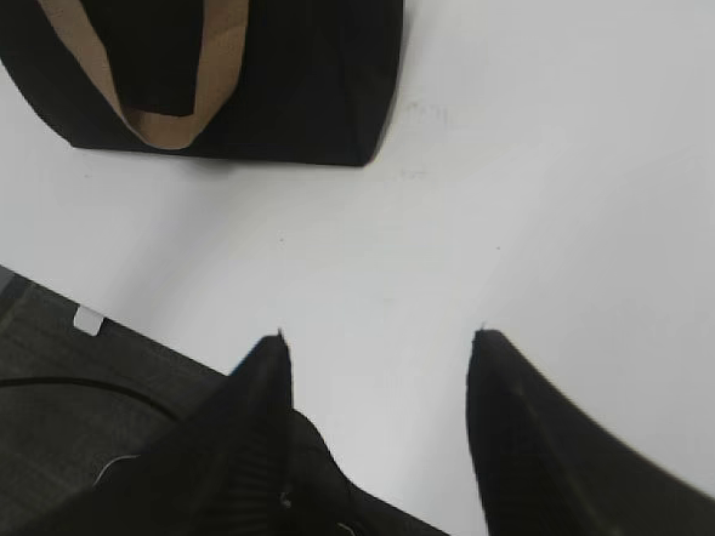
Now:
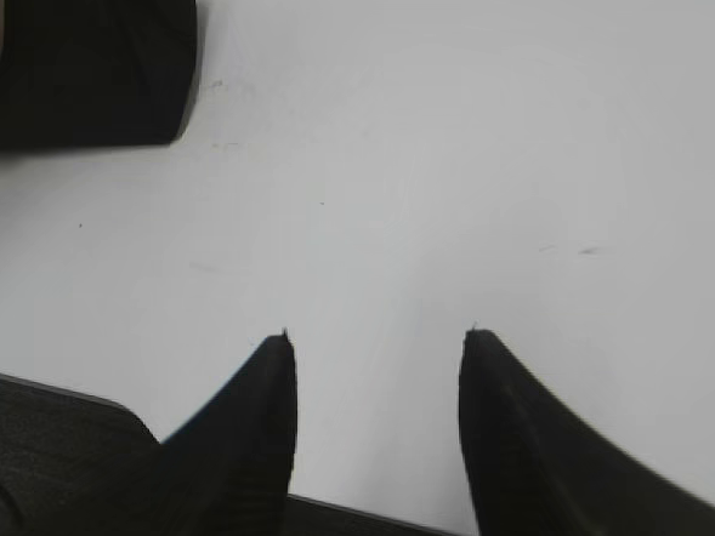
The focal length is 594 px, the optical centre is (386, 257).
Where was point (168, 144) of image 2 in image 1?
[361, 167]
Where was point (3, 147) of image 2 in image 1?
[222, 157]
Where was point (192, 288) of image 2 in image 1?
[373, 318]
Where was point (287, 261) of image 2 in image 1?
[461, 306]
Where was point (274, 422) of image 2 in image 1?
on the gripper
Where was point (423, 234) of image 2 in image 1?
[601, 299]
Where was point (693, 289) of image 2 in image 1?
out of view
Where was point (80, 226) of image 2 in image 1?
[282, 241]
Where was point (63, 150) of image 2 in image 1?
[271, 163]
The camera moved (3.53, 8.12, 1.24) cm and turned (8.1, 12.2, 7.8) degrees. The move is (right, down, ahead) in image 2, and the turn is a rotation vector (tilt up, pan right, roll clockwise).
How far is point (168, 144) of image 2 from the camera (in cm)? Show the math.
Match in image 1: (361, 167)
Lens distortion: small
With the camera's turn undone = (361, 167) rotated by (-8.1, -12.2, -7.8) degrees = (226, 263)
Shift in y = 263 - 144 = 119 px
Pixels from centre = 263 - 257 = 6 px
Depth = (focal length * move down - pixels from centre * move ahead) / shift = (594 * 8.12 - 6 * 1.24) / 119 = (4823.28 - 7.44) / 119 = 4815.84 / 119 = 40.5 cm
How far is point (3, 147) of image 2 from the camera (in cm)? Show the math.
Match in image 1: (222, 157)
Lens distortion: small
With the camera's turn undone = (222, 157) rotated by (-8.1, -12.2, -7.8) degrees = (71, 271)
Shift in y = 271 - 147 = 124 px
Pixels from centre = 271 - 257 = 14 px
Depth = (focal length * move down - pixels from centre * move ahead) / shift = (594 * 8.12 - 14 * 1.24) / 124 = (4823.28 - 17.36) / 124 = 4805.92 / 124 = 38.8 cm
